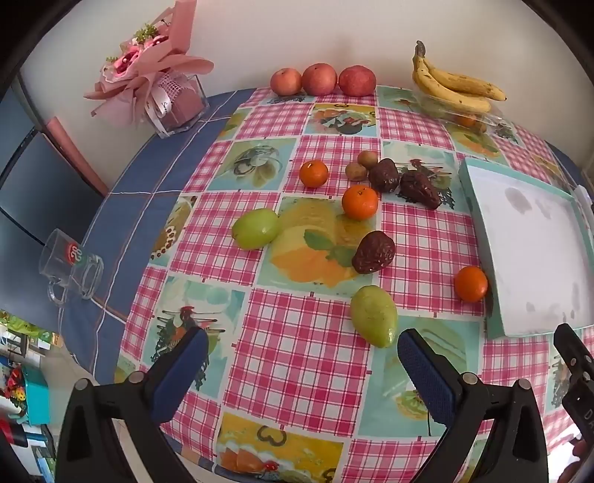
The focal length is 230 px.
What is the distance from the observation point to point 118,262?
0.278 meters

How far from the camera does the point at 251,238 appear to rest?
0.718 ft

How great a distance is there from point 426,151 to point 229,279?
0.320 meters

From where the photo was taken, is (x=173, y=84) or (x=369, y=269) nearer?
(x=369, y=269)

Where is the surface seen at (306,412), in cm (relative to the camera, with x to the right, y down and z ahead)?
(0.5, 12.9, 16.4)

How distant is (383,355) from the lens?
17.8 cm

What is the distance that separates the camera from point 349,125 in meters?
0.313

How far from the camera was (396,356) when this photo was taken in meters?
0.176

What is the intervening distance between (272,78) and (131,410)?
54.8 cm

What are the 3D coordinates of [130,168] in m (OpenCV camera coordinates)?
(-0.409, -0.224, 0.402)

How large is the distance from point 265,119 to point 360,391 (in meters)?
0.431

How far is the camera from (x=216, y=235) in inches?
10.32

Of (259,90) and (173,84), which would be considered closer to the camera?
(173,84)

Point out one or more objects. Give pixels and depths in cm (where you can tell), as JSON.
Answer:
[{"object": "tipped glass mug", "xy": [72, 266]}, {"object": "green fruit", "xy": [374, 316], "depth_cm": 16.3}, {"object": "pink bouquet", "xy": [149, 74]}]

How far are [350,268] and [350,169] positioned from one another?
119mm

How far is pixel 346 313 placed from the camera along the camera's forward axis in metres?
0.201

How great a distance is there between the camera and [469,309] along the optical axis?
0.590 ft

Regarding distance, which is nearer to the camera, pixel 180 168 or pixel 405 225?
pixel 405 225
